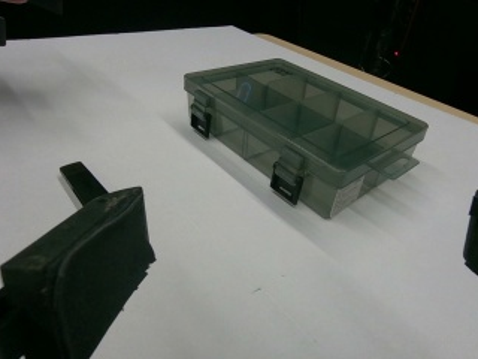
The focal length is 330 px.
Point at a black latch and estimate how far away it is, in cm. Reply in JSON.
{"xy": [287, 178], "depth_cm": 23.8}
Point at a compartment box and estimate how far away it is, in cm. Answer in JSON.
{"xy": [329, 141], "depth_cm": 27.6}
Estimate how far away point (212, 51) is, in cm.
52.9
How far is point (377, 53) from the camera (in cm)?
173.7
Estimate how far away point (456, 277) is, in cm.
21.2
